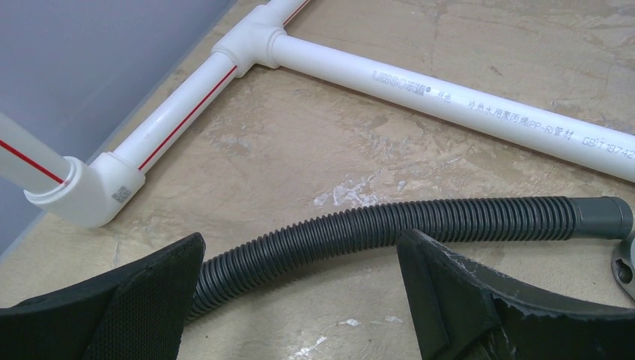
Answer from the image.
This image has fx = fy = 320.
Depth-wise, which is further back, the surface at [294, 284] or the surface at [380, 64]? Tell me briefly.
=> Farther: the surface at [380, 64]
How far apart are the surface at [53, 222] and the surface at [294, 284] in real space, point to point? Tell me briefly.
=> Somewhere around 18 centimeters.
Estimate the distance from the camera to the surface at [493, 119]. Tell me briefly.
=> Its depth is about 21 centimeters.
What distance is the surface at [515, 232] from the camera at? Tell me briefly.
=> About 17 centimeters from the camera.
Check: the surface at [408, 51] nearer than 18 centimeters to camera?
=> No.
